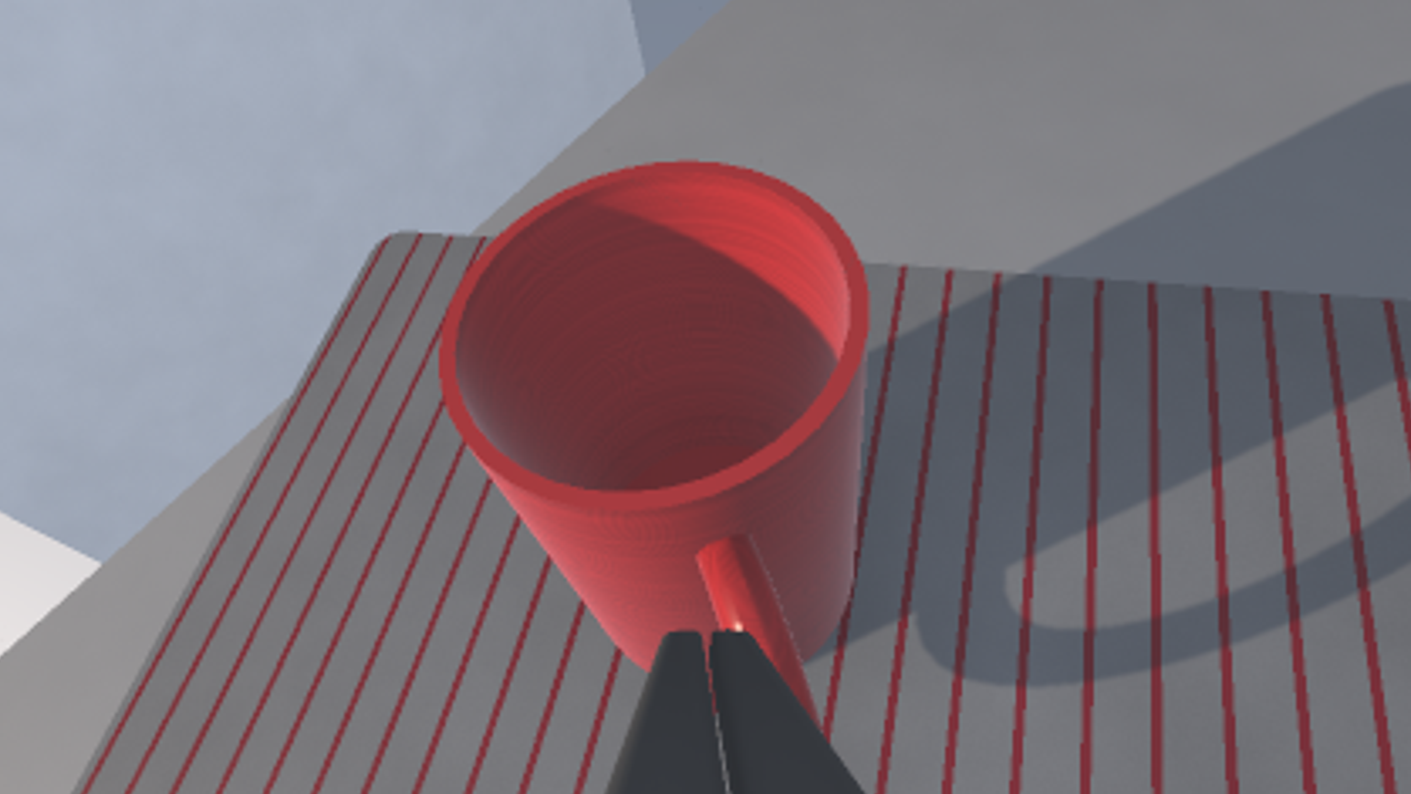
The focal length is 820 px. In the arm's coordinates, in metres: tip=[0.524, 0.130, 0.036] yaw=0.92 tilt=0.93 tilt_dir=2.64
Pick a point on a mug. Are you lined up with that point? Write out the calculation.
Mug: pixel (670, 386)
Going straight down, the gripper lands at: (759, 772)
Error right in the picture ≈ -0.011 m
Error up in the picture ≈ 0.089 m
Picture right, in the arm's axes = (cos(yaw), sin(yaw)) = (cos(0.92), sin(0.92)) = (0.606, 0.796)
Picture up, in the arm's axes = (-sin(yaw), cos(yaw)) = (-0.796, 0.606)
Move = error right · picture right + error up · picture up = -0.011 · (0.606, 0.796) + 0.089 · (-0.796, 0.606) = (-0.078, 0.045) m
New position = tip + move = (0.524, 0.130) + (-0.078, 0.045) = (0.446, 0.175) m
Distance to move = √((-0.078)² + 0.045²) = 0.090 m
Lined up (within 0.02 m)? 0.090 ≥ 0.02, so no
